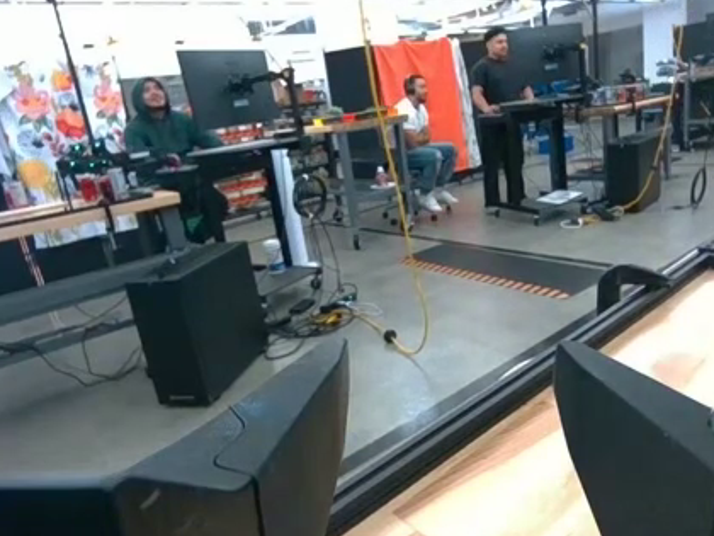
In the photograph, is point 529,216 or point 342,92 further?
point 342,92

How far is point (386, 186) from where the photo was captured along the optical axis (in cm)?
485.5

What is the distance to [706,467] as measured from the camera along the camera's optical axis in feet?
0.19

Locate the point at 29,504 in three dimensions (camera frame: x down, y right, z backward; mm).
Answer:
(15, -21, -37)

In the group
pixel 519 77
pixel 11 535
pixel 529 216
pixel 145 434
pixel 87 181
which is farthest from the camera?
pixel 529 216

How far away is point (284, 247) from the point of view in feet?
11.96

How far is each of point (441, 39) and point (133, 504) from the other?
507.2 cm

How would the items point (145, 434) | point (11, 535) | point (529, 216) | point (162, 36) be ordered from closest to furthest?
point (11, 535), point (145, 434), point (529, 216), point (162, 36)

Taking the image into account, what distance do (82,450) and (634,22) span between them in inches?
217.46

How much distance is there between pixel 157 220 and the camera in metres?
2.88

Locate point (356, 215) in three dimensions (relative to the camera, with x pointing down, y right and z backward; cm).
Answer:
(-43.7, 0.4, -460.3)

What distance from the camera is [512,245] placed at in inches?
147.88

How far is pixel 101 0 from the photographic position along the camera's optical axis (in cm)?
440.1

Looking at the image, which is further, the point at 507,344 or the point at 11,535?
the point at 507,344

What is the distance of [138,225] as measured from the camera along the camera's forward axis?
2840mm

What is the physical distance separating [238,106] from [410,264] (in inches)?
58.09

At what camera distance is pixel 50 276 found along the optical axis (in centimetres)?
273.6

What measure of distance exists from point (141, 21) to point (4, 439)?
3.54 metres

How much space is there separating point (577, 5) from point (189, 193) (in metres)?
4.10

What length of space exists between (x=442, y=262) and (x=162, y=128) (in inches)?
74.92

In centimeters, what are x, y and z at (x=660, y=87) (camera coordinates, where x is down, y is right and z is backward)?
(-148.8, 250.6, -432.4)

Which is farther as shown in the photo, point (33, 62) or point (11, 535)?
point (33, 62)

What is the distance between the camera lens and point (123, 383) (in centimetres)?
277.1
